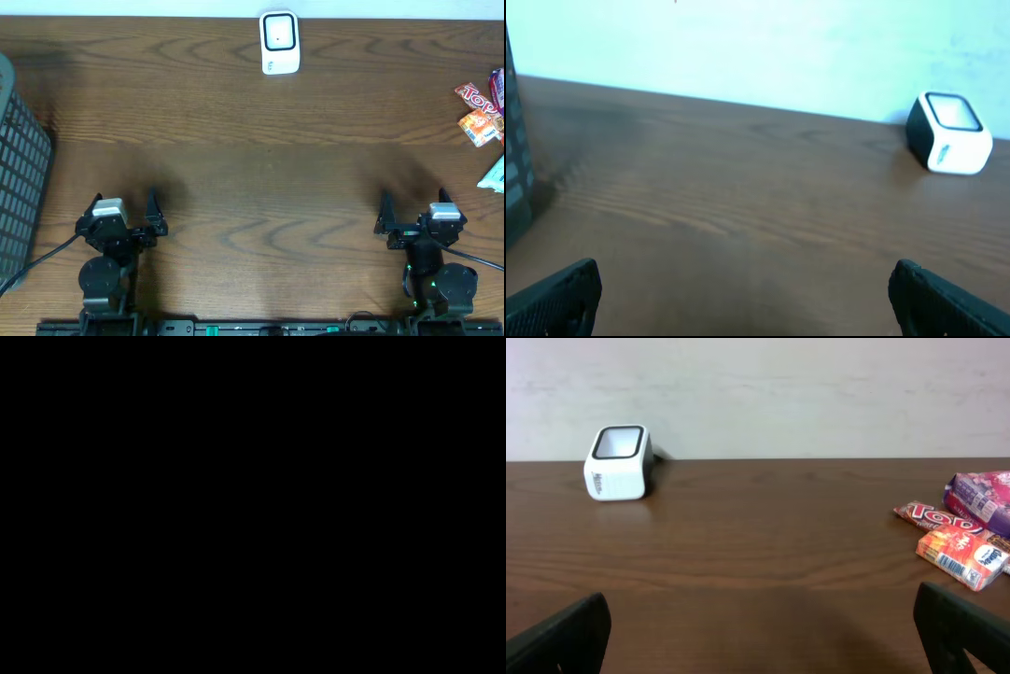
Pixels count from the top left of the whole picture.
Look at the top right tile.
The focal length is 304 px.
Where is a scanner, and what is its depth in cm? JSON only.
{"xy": [948, 133], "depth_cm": 42.0}
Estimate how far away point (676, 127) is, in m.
0.501
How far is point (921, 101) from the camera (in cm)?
46.1
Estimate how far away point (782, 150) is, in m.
0.467
